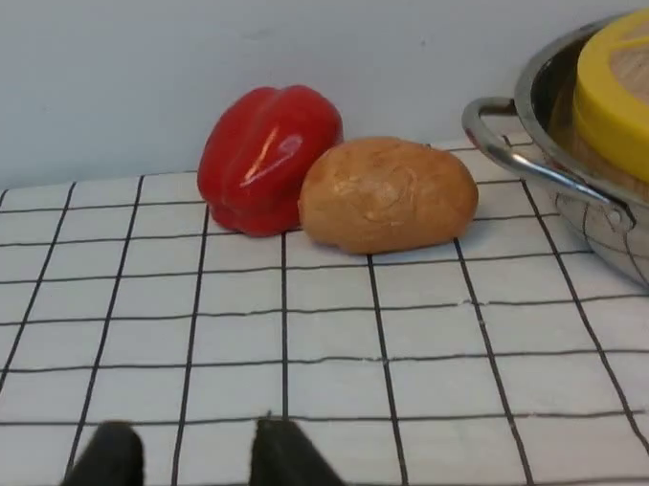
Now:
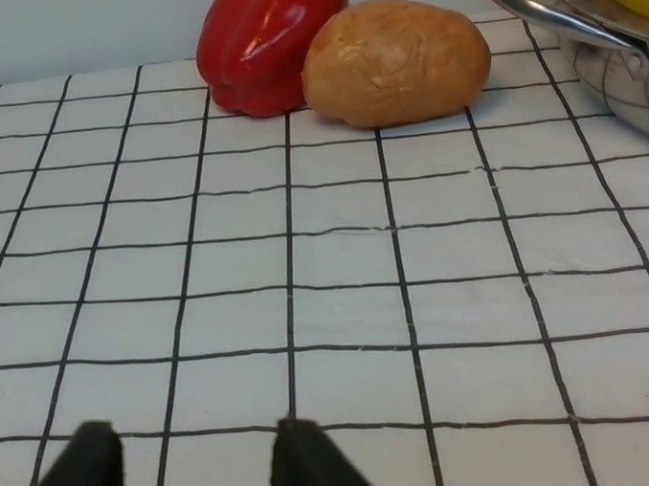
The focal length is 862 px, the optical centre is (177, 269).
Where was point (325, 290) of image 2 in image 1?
[319, 422]
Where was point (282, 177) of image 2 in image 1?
[278, 300]
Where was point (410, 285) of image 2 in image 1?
[401, 421]
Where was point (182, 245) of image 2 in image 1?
[181, 367]
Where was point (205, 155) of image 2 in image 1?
[204, 273]
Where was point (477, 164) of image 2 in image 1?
[465, 297]
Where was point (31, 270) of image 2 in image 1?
[33, 387]
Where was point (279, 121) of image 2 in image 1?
[276, 241]
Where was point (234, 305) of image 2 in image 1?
[232, 435]
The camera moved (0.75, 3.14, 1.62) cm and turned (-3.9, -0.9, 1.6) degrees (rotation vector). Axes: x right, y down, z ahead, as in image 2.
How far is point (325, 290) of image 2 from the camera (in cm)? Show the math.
Same point in image 1: (319, 422)
Lens distortion: small
With the camera's turn undone = (319, 422) rotated by (3.9, 0.9, -1.6) degrees = (335, 358)
Shift in y = 358 - 290 = 68 px
Pixels from centre = 358 - 269 = 89 px
Depth = (focal length × move down - pixels from centre × move ahead) / shift = (862 × 3.14 - 89 × 1.62) / 68 = (2706.68 - 144.18) / 68 = 2562.5 / 68 = 37.7 cm
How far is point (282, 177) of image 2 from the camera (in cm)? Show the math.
Same point in image 1: (278, 300)
Lens distortion: small
With the camera's turn undone = (278, 300) rotated by (3.9, 0.9, -1.6) degrees = (292, 238)
Shift in y = 238 - 177 = 61 px
Pixels from centre = 238 - 269 = -31 px
Depth = (focal length × move down - pixels from centre × move ahead) / shift = (862 × 3.14 - (-31) × 1.62) / 61 = (2706.68 - (-50.22)) / 61 = 2756.9 / 61 = 45.2 cm
